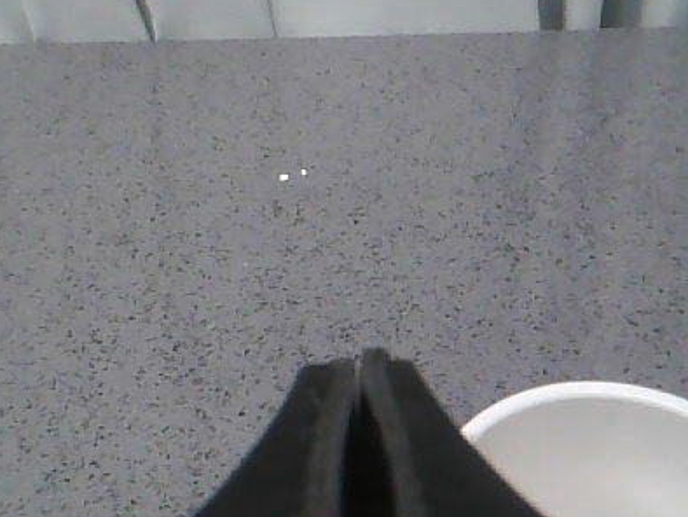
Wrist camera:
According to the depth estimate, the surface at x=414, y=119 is 0.51m from the camera.
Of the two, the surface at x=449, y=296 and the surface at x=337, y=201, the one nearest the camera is the surface at x=449, y=296.
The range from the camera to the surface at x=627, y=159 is 0.46m.
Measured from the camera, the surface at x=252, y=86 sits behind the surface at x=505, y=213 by 0.12m.
